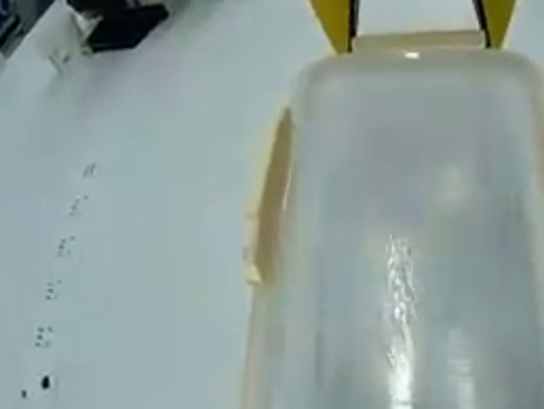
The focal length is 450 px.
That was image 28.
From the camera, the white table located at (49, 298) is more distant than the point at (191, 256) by 5.0 centimetres.
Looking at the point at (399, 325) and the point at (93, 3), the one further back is the point at (93, 3).
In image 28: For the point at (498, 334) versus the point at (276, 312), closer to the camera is the point at (498, 334).
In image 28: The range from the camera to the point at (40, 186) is 47.4 centimetres.
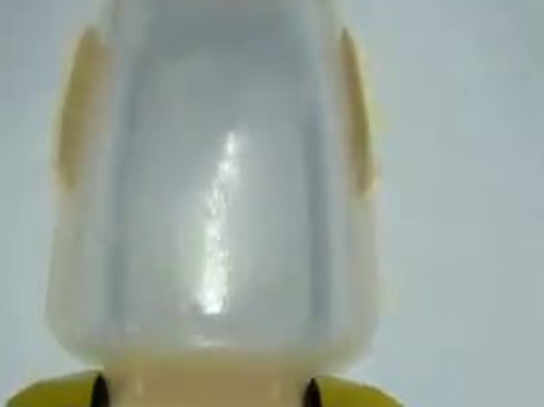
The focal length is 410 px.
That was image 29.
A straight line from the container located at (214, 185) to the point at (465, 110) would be 18.2 centimetres long.
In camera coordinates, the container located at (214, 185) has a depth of 19.5 centimetres.
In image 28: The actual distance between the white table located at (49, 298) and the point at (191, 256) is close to 16.3 centimetres.
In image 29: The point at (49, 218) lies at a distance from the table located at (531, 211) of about 30.1 centimetres.
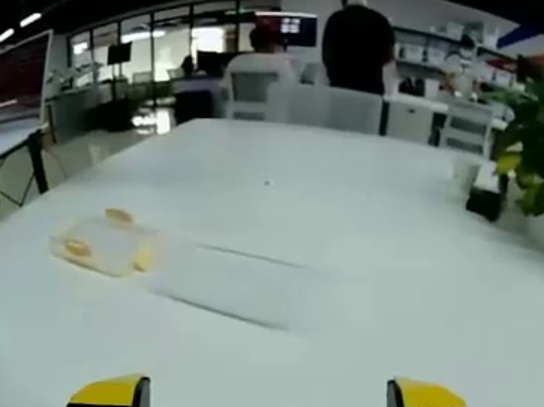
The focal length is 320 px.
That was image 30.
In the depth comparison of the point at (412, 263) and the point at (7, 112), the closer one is the point at (412, 263).
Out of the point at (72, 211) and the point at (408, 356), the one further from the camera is the point at (72, 211).
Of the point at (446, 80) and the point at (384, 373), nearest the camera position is the point at (384, 373).
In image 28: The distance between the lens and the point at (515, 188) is 13.2 centimetres.
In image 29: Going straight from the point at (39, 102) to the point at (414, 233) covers 23.5 centimetres.
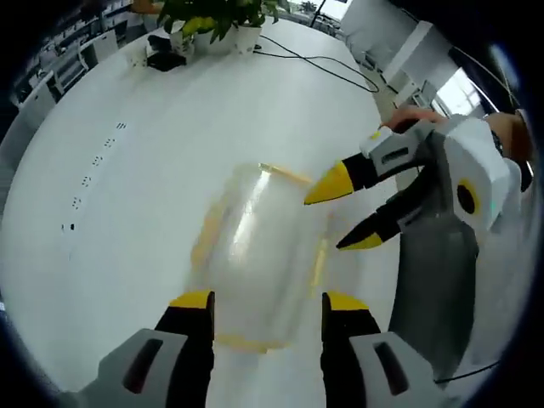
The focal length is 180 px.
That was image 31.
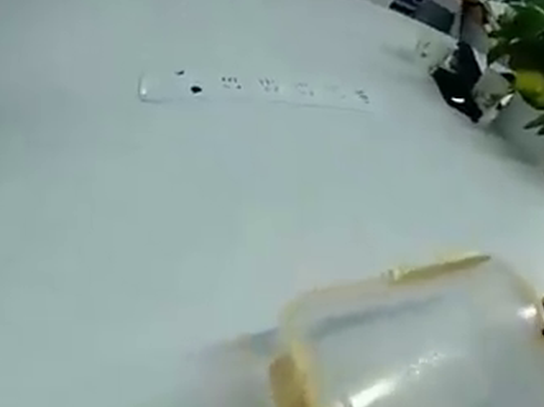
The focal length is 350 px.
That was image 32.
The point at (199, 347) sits 17.6 centimetres from the camera.
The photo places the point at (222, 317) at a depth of 19.1 centimetres.
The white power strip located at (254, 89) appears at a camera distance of 35.1 centimetres.
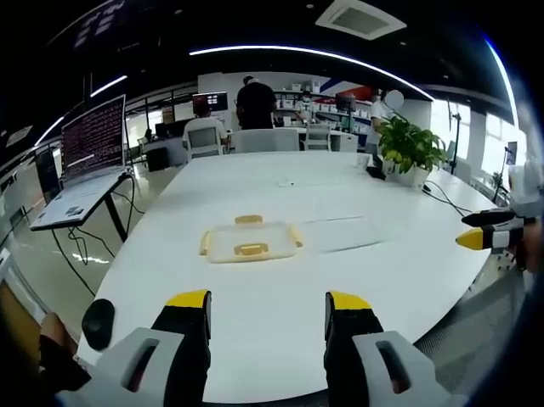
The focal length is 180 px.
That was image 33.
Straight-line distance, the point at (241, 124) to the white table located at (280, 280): 258.6 centimetres.
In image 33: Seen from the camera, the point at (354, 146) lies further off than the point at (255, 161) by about 217.6 centimetres.
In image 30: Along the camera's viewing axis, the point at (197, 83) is 469.0 centimetres out.
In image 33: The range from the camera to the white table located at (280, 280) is 28.2 centimetres.
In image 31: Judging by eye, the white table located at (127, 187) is 20.7 centimetres from the camera.
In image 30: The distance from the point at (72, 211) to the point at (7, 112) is 43.4 centimetres.
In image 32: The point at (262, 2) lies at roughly 55.8 centimetres from the camera.
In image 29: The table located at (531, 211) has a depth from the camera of 23.9 centimetres.
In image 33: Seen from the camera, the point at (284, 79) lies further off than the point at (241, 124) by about 227.8 centimetres.
